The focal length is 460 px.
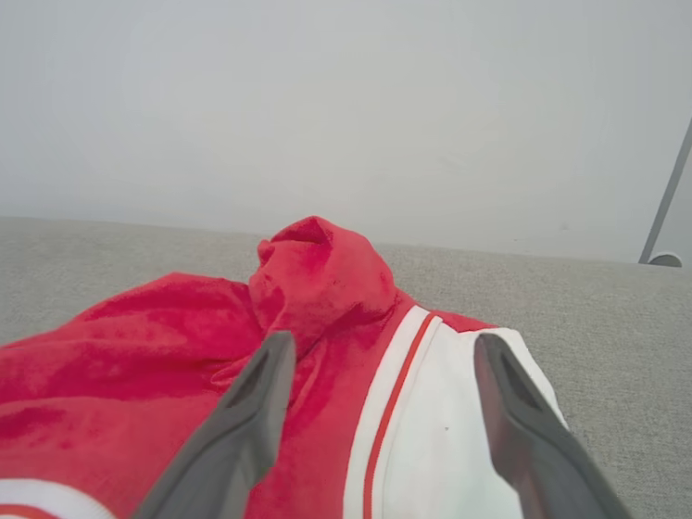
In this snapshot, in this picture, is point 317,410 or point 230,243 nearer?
point 317,410

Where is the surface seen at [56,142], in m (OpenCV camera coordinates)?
(-0.365, -0.148, 0.601)

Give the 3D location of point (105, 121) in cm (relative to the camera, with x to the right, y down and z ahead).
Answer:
(-29.1, -16.6, 57.4)

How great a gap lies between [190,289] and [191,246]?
19.4cm

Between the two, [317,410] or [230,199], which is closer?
[317,410]

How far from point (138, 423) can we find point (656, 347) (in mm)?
286

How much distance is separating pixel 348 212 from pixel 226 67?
21.1 centimetres

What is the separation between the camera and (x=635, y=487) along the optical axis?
193 mm

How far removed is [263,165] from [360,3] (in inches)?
8.31

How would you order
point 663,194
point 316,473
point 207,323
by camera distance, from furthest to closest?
point 663,194
point 207,323
point 316,473

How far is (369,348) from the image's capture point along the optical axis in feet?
0.737

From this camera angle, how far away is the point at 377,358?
22.0cm

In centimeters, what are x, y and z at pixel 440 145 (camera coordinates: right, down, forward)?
(10.6, -12.6, 50.8)

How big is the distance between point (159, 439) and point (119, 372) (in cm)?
4.2

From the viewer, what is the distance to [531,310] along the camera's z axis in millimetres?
303

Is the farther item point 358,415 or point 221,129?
point 221,129

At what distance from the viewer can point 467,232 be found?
0.555 meters

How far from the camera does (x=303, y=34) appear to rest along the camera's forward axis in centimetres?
47.6

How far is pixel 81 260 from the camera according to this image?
1.272 ft

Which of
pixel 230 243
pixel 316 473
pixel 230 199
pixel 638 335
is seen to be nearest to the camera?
pixel 316 473

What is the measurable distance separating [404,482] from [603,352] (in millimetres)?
157

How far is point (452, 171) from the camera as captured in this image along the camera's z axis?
52.0cm

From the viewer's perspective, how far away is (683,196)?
1.682ft
